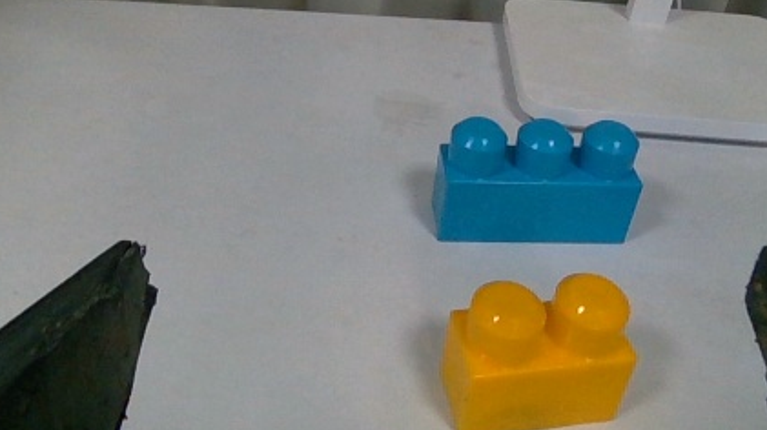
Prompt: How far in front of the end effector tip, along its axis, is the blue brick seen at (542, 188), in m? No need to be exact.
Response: 0.21 m

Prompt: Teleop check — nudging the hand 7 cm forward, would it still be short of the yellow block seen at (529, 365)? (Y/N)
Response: Y

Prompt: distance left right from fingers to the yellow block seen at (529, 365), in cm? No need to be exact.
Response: Right: 5 cm

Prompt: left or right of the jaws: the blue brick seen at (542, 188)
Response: Right

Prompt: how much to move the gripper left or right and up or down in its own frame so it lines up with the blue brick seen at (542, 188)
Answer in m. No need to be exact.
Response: Right: 0.07 m, then down: 0.13 m

